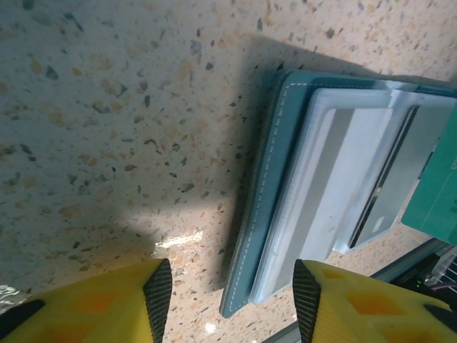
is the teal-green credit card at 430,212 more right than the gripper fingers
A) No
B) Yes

B

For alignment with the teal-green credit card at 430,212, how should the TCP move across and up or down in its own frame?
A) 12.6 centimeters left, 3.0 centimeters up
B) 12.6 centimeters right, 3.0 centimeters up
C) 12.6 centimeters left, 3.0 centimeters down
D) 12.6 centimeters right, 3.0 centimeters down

D

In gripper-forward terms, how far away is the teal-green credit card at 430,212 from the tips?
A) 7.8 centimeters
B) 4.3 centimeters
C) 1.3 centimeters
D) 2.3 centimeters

A

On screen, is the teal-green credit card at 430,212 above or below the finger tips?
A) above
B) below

A

